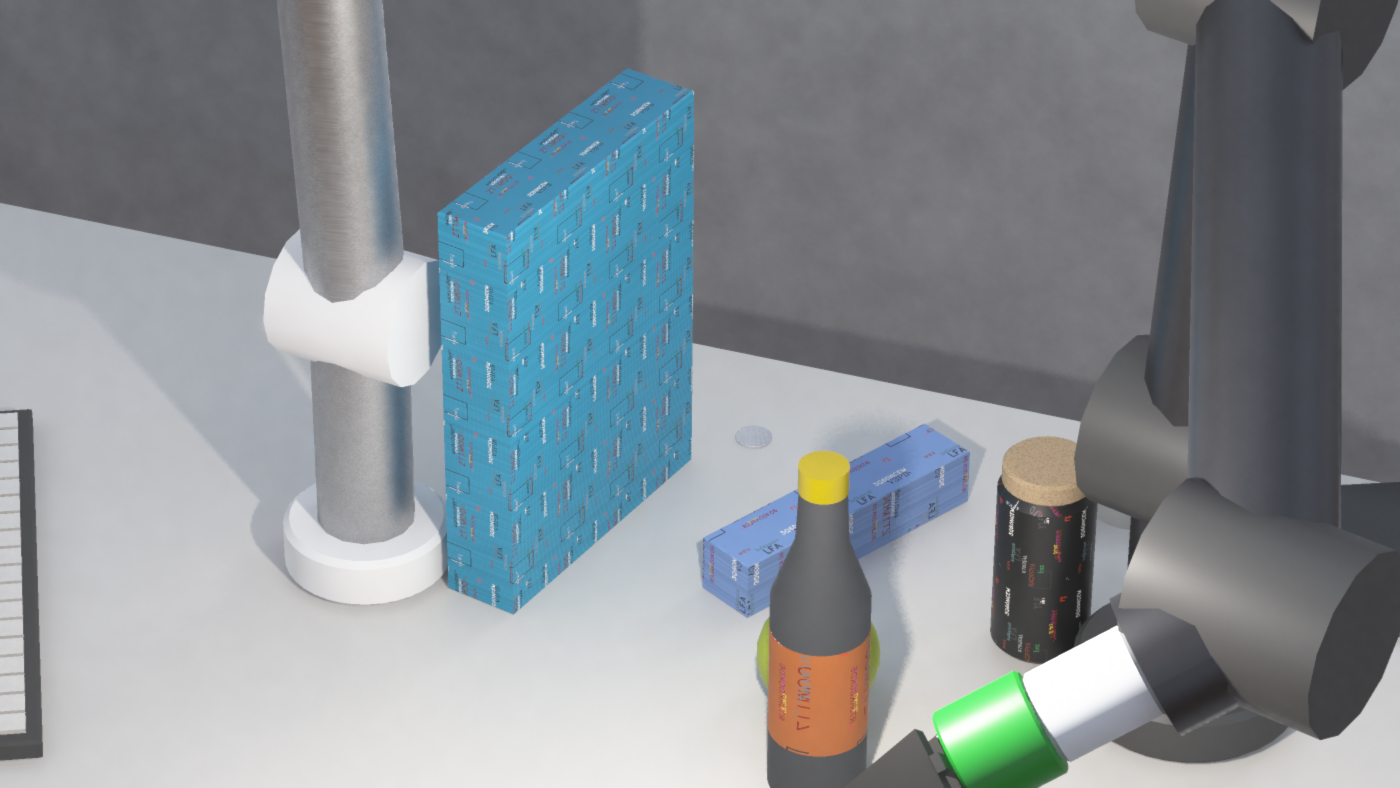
(1) If you measured from the camera, would the bottle at (819, 640) or the surface at (1354, 348) be closer?
Solution: Closer: the bottle at (819, 640)
(2) If you measured from the camera, would the surface at (1195, 297) or the box at (878, 515) be closer?
Solution: Closer: the surface at (1195, 297)
(3) If you measured from the camera, would the coin at (753, 437) or the surface at (1254, 694) be closer?
Solution: Closer: the surface at (1254, 694)
